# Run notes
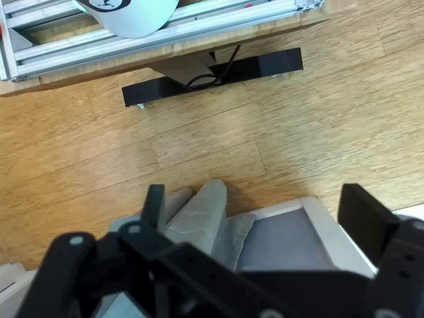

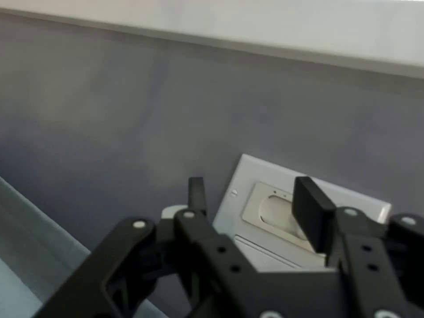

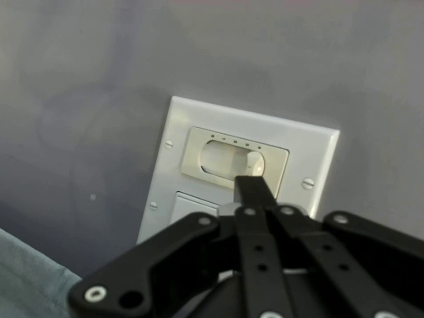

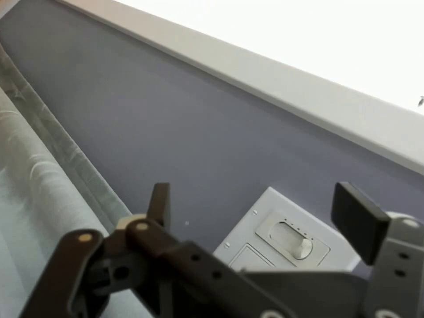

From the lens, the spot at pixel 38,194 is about 301 mm away.
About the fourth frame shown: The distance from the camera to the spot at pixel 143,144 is 456 mm.
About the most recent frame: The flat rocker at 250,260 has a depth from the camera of 325 mm.
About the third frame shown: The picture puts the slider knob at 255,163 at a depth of 197 mm.
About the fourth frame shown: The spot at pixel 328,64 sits 411 mm from the camera.
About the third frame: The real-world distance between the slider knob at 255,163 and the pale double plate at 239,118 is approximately 31 mm.
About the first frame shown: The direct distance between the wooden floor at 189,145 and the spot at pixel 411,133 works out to 688 mm.
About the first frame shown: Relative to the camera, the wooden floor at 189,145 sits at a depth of 1126 mm.
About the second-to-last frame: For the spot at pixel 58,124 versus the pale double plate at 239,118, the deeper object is the spot at pixel 58,124.
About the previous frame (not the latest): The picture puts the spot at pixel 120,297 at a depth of 83 mm.
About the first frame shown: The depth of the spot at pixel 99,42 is 436 mm.
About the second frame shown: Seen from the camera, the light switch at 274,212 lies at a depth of 246 mm.
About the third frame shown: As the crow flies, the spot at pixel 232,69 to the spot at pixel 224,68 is 6 mm.
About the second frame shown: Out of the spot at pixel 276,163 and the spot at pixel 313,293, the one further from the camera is the spot at pixel 276,163.
